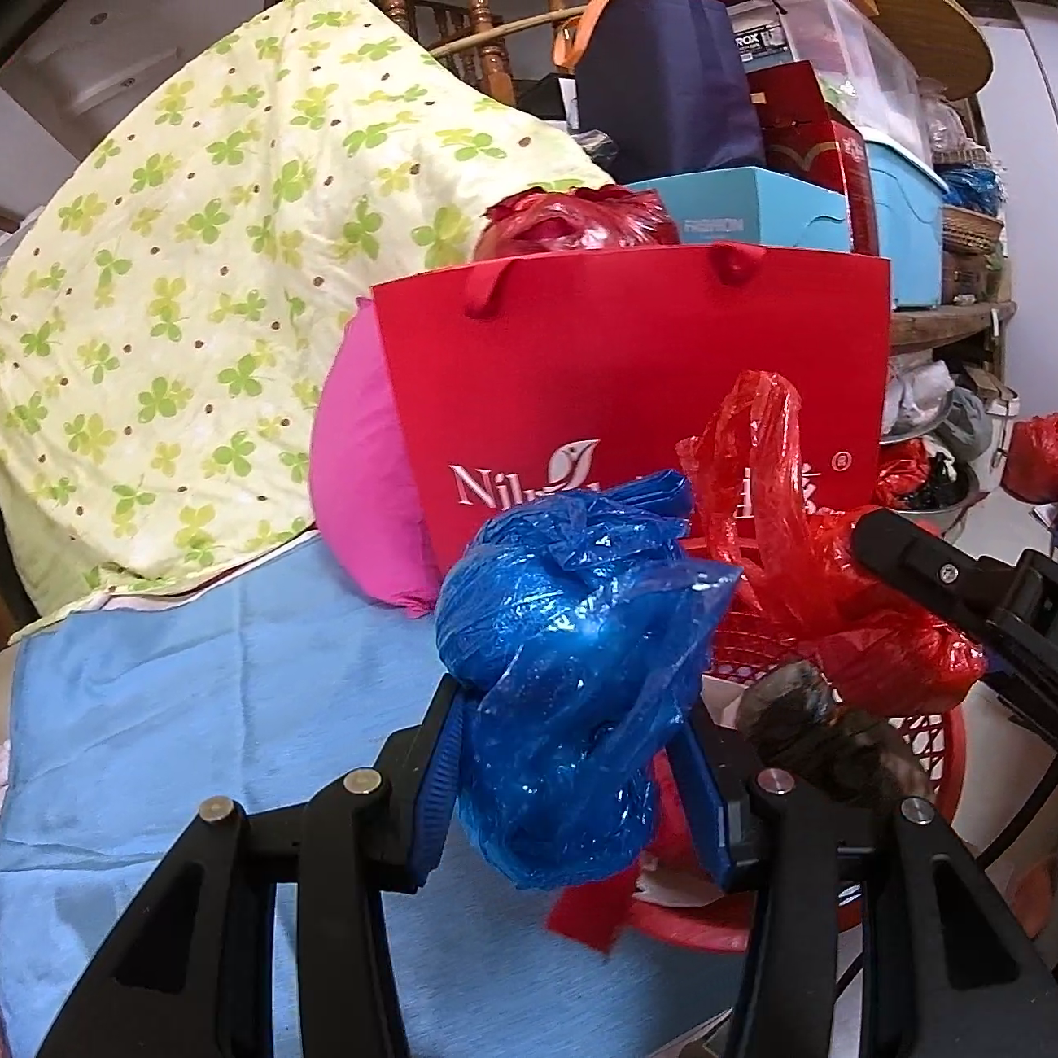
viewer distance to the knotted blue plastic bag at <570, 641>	9.3 centimetres
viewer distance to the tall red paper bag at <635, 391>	26.2 centimetres
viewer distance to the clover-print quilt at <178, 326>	72.0 centimetres
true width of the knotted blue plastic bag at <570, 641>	5.8 centimetres
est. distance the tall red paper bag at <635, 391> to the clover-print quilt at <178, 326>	102.2 centimetres
